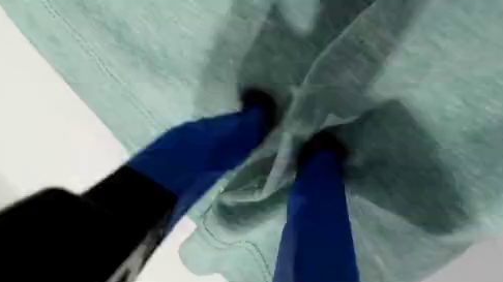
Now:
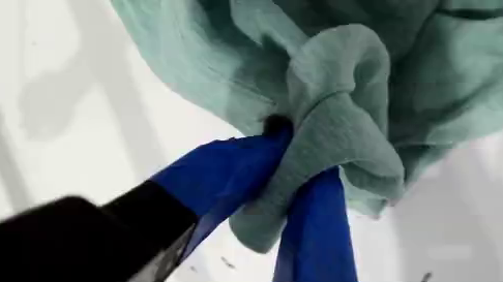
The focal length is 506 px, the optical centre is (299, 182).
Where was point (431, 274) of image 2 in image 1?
out of view
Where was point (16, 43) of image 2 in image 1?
out of view
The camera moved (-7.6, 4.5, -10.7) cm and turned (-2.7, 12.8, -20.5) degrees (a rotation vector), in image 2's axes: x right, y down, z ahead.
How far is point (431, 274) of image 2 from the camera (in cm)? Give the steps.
Match in image 1: out of view, so can't triangulate
Depth by eye ≈ 26.2 cm
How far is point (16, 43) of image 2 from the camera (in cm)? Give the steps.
Match in image 1: out of view, so can't triangulate
Depth by eye ≈ 36.1 cm
